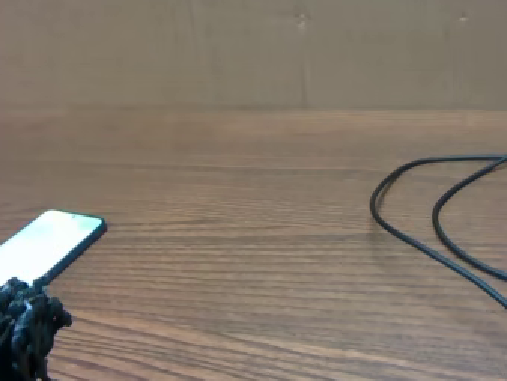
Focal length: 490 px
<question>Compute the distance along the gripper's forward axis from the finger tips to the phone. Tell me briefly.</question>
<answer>Measured along the approach axis, the fingertips are short of the phone by 26.1 cm.</answer>
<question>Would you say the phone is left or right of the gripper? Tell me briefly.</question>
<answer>Aligning the TCP with the phone requires a shift to the left.</answer>
